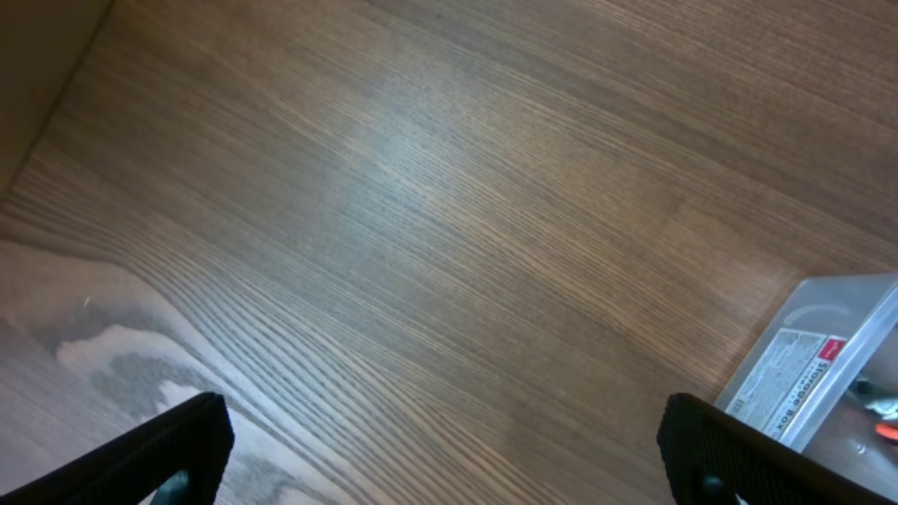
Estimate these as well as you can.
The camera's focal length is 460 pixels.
So is the container at (828, 341) left of the fingers, or right of them? right
Guess how far the container at (828, 341) is from the lens. (Unit: centimeters) Just the number. 23.1
